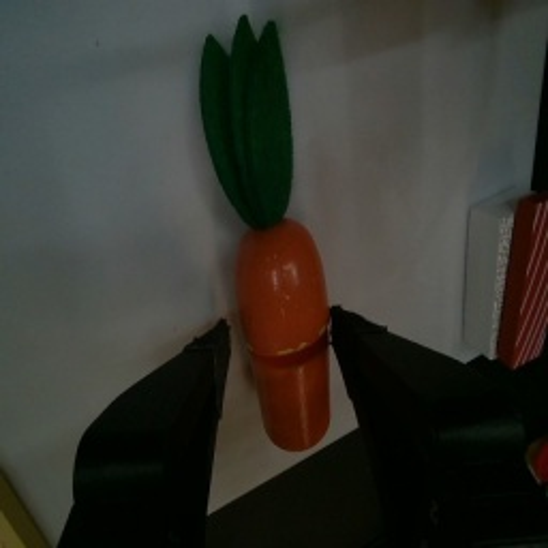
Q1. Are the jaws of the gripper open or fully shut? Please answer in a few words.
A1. Open, not fully shut

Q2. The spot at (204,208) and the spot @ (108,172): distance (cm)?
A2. 3.7 cm.

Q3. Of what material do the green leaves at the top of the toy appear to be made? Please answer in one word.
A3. Felt

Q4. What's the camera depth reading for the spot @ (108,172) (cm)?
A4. 12.6 cm.

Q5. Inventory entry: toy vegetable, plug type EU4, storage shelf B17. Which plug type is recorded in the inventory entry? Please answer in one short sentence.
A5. The recorded plug type is EU4.

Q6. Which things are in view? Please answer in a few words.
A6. Toy carrot, black gripper jaws, red striped object

